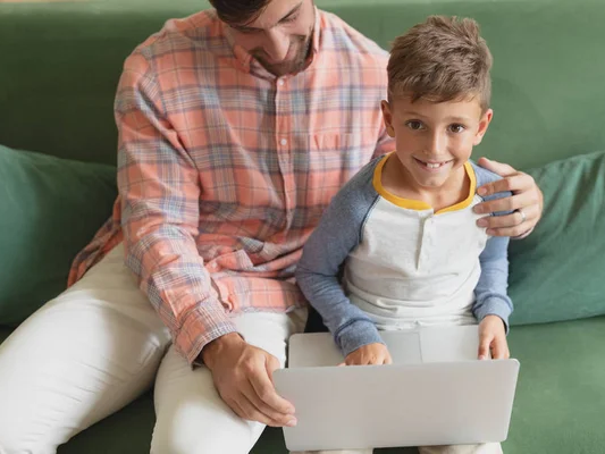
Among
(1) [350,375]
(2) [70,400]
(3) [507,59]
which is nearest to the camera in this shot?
(1) [350,375]

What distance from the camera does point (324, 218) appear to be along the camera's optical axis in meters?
1.18

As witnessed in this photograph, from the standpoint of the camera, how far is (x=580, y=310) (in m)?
1.35

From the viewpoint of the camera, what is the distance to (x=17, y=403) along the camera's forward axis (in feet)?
3.52

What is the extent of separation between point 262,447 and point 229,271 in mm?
343

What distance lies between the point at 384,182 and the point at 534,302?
439 millimetres

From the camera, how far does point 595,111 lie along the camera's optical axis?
1.42 m

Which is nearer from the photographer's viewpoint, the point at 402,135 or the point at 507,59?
the point at 402,135

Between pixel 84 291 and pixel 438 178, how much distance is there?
69 cm

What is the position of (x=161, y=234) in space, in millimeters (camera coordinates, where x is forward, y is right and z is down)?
(1241, -260, 14)

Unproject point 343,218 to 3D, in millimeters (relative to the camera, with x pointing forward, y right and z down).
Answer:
(1132, 69, -14)

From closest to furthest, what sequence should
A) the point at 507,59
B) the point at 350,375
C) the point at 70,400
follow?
the point at 350,375, the point at 70,400, the point at 507,59

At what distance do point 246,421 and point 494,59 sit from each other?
90 centimetres

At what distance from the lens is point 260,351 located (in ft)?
3.62

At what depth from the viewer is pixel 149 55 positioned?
1253 millimetres

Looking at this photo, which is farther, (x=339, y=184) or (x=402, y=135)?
(x=339, y=184)

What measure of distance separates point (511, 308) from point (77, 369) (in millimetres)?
778

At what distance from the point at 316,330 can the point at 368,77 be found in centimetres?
52

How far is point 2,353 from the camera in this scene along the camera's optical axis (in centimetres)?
113

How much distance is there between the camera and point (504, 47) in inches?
55.5

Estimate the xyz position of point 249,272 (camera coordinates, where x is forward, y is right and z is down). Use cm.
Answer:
(133, -11, 9)

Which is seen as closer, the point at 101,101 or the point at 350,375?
the point at 350,375

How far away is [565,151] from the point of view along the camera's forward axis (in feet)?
4.73
